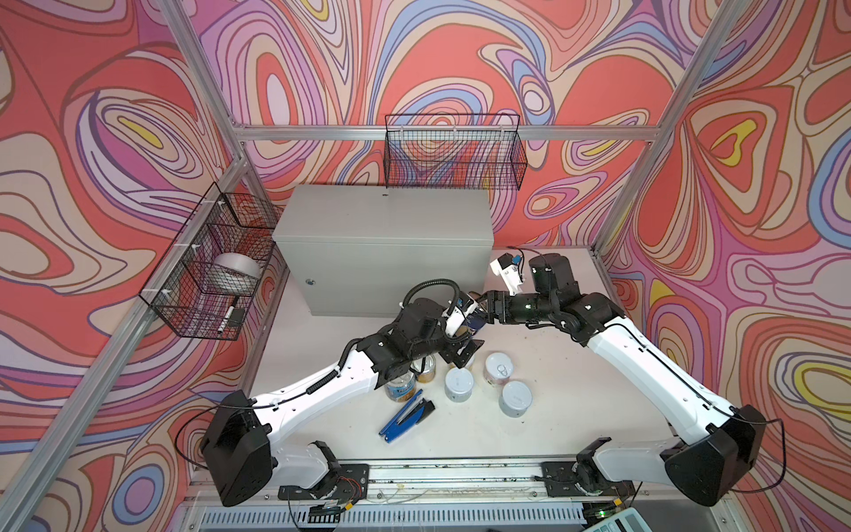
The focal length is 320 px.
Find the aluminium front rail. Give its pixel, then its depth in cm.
(407, 496), 73.4 cm
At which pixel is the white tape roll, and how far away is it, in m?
(230, 271), 0.698 m
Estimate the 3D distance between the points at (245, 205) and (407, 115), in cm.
54.5
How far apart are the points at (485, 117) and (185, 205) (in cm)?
80.3
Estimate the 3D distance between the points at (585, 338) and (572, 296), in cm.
8.2
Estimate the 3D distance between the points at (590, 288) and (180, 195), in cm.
122.0
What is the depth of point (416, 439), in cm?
81.6
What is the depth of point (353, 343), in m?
0.560
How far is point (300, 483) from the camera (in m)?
0.614
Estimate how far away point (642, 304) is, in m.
1.032
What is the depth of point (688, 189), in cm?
85.3
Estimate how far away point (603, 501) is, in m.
0.732
